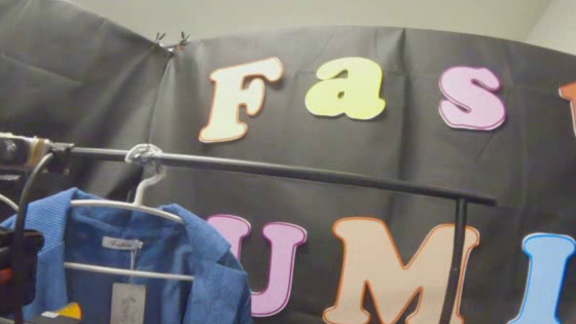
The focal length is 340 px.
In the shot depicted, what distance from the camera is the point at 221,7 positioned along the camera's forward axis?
133.8cm

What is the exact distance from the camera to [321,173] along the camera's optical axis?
0.444 metres

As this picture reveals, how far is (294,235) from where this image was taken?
842mm

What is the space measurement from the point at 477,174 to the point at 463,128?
0.152 metres

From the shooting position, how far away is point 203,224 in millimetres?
453

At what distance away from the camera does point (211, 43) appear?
128.9cm

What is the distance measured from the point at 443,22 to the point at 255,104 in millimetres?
763

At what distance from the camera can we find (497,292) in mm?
624

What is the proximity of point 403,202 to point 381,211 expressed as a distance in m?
0.064

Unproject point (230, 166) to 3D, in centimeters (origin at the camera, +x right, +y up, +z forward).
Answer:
(-7.6, -0.5, 43.9)

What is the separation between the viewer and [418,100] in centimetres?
88.3

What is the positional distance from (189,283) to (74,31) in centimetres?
104.5

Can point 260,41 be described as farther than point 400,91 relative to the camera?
Yes

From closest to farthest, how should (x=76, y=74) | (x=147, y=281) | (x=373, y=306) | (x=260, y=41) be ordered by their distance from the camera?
1. (x=147, y=281)
2. (x=373, y=306)
3. (x=76, y=74)
4. (x=260, y=41)

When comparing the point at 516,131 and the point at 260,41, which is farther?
the point at 260,41

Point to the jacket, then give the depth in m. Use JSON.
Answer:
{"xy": [196, 306], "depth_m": 0.392}

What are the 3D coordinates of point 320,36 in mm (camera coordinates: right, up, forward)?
(115, 518, 1105)

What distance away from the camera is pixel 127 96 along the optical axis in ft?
3.583
